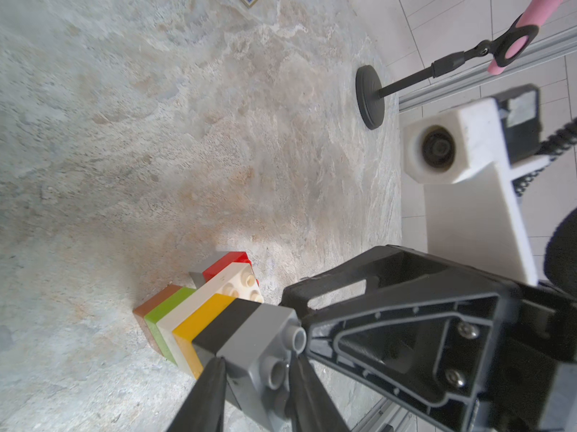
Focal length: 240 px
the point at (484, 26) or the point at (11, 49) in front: the point at (11, 49)
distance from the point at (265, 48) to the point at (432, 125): 23.0 cm
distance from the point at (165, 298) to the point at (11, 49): 14.8 cm
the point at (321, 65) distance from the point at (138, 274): 35.8 cm
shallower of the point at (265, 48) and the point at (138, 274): the point at (138, 274)
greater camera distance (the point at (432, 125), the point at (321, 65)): the point at (321, 65)
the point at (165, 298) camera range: 14.5 cm
